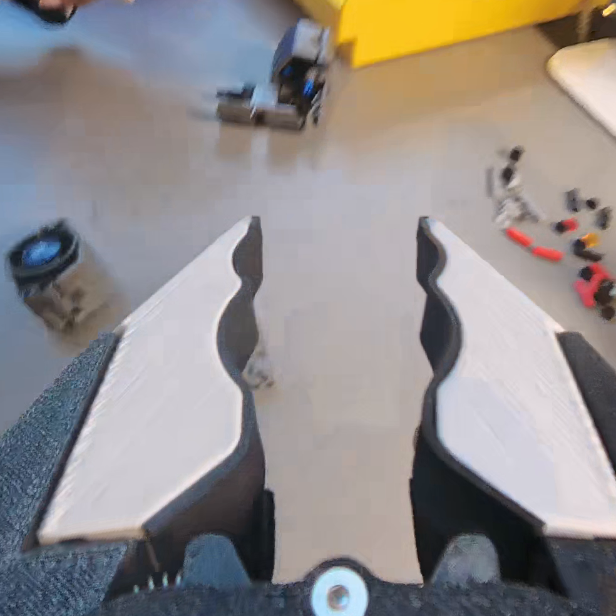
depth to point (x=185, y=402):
8.2 centimeters
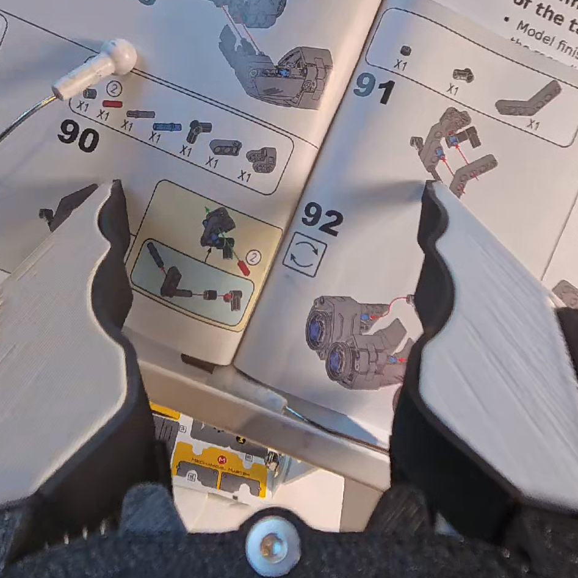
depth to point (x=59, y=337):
8.2 centimeters
